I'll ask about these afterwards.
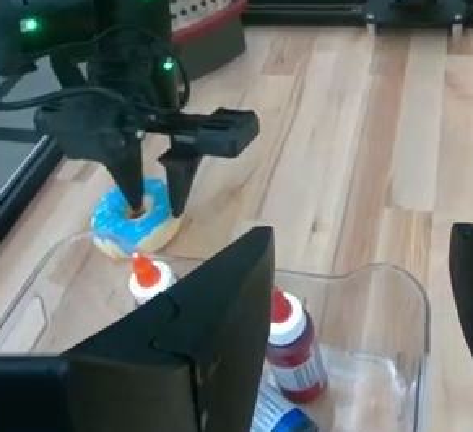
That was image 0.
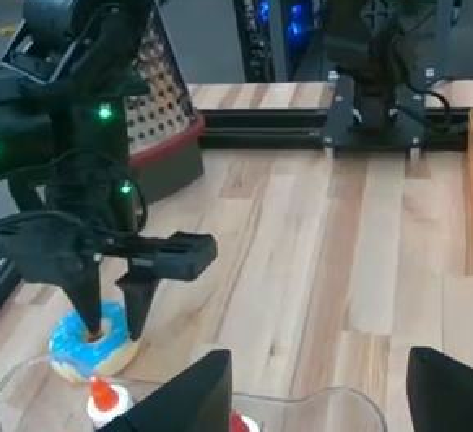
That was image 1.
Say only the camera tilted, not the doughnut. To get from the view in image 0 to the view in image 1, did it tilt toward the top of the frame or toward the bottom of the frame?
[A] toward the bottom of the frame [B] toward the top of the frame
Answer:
B
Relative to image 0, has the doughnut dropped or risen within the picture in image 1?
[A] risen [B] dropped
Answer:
B
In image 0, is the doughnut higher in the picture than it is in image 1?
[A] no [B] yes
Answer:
B
